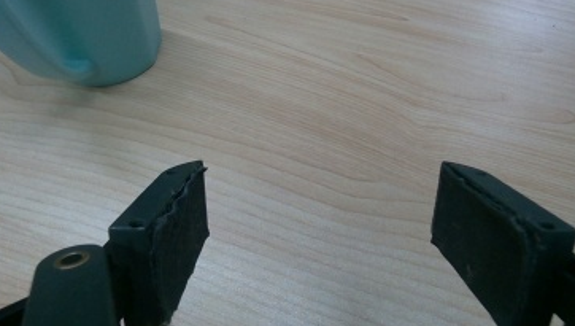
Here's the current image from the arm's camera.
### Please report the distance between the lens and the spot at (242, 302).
13.9 cm.

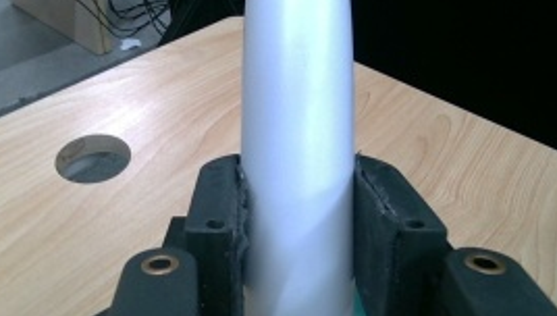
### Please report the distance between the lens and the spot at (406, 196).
8.5 cm.

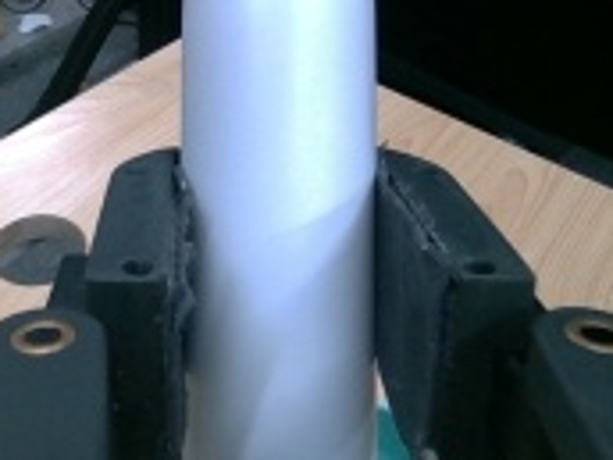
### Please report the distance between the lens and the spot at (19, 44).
155.5 cm.

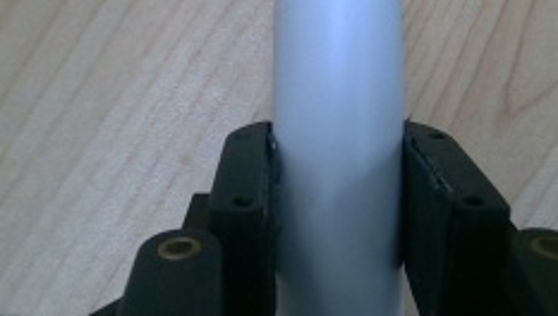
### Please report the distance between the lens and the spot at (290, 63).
9.1 cm.

